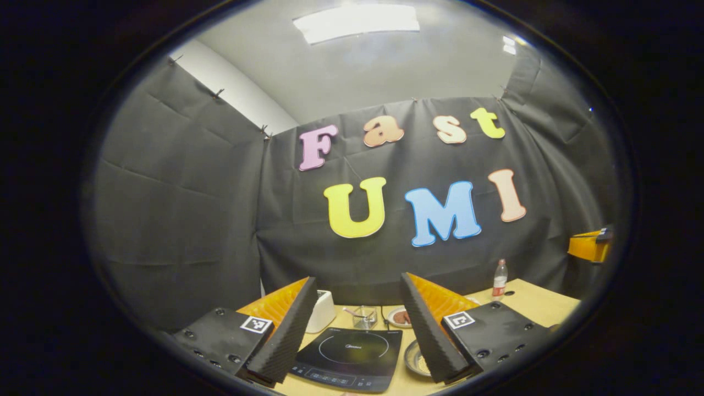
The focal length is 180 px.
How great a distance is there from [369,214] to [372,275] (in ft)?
1.182

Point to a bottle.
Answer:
(499, 277)

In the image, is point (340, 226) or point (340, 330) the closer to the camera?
point (340, 330)

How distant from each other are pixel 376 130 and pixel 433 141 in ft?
1.247

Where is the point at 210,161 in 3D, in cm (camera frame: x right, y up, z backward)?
(-82.9, 26.3, -76.8)

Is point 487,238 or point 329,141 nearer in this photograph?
point 487,238

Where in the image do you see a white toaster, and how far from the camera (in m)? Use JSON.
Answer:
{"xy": [320, 311], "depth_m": 0.579}

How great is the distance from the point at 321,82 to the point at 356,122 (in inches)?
63.58

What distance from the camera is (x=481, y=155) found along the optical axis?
0.823m

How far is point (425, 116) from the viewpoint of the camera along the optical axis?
0.997 meters

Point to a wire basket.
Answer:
(364, 316)

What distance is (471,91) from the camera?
5.485ft

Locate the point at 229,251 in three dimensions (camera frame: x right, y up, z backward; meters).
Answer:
(-0.665, -0.311, -0.751)

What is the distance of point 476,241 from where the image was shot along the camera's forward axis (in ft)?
2.346

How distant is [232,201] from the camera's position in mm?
881

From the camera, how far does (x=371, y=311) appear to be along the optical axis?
617 mm

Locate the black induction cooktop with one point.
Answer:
(346,357)

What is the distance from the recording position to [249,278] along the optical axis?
2.630 ft

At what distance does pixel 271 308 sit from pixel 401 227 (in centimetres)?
82.6

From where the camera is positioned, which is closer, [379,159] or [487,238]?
[487,238]

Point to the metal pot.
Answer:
(417, 360)

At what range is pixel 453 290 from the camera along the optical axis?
677mm
